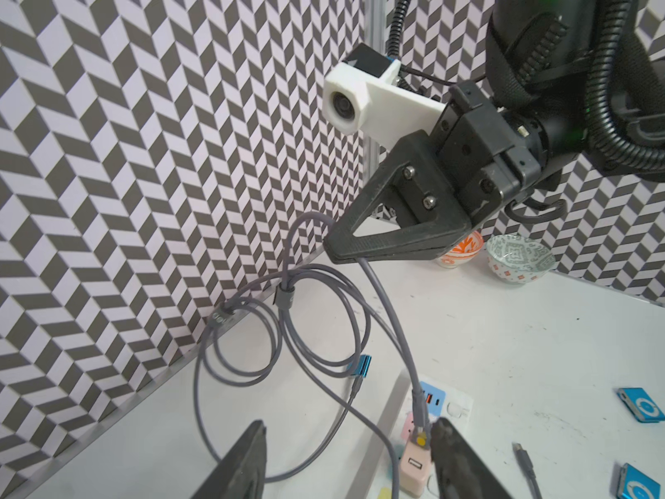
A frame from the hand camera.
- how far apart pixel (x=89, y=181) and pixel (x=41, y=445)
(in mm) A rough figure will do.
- ~300 mm.
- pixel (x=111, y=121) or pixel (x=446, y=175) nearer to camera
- Pixel (x=446, y=175).
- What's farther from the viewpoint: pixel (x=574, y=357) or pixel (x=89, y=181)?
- Pixel (x=574, y=357).
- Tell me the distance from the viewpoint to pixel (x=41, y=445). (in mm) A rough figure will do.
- ~326 mm.
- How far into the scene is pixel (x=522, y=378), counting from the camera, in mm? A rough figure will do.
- ~384 mm.
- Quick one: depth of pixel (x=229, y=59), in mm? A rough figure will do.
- ~395 mm.
